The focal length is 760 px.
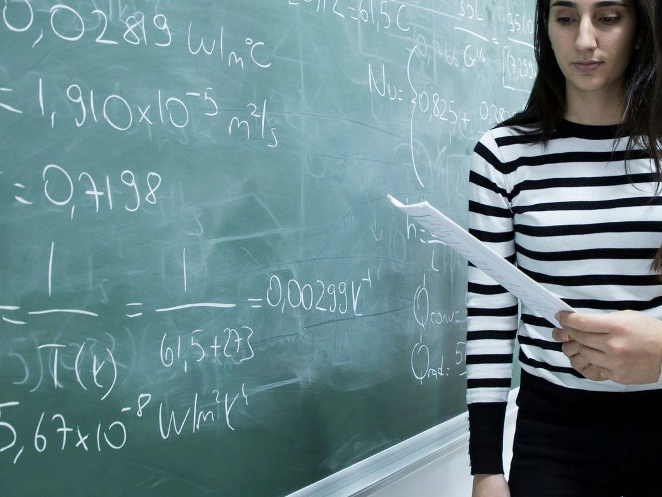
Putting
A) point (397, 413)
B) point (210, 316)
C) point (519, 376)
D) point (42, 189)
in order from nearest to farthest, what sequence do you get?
point (42, 189)
point (210, 316)
point (397, 413)
point (519, 376)

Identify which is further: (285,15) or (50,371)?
(285,15)

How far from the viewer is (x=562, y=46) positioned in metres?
1.39

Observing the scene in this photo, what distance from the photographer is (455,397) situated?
1.79 metres

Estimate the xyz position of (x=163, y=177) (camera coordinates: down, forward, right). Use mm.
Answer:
(-106, 1161, -243)

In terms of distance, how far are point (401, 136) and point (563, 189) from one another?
0.37 m

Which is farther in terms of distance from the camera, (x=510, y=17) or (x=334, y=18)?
(x=510, y=17)

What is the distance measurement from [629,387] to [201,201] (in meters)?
0.80

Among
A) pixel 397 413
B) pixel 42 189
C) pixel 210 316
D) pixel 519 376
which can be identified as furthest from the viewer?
pixel 519 376

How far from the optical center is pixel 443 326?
1.72 meters

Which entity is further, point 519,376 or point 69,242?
point 519,376

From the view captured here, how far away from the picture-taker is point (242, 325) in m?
1.27

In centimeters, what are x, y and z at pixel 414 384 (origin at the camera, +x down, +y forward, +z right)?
(29, 164, 18)

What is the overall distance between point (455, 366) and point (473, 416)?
1.22 ft

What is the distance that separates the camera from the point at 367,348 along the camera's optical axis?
1509 millimetres

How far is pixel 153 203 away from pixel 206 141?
0.43 ft

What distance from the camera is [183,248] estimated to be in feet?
3.89

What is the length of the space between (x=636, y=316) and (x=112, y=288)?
738 mm

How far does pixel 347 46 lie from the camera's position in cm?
143

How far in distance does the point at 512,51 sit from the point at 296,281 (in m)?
1.01

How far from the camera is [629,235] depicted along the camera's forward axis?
51.6 inches

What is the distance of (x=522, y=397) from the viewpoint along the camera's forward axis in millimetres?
1415

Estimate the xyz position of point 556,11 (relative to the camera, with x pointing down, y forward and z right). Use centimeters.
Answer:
(-46, 140, 43)
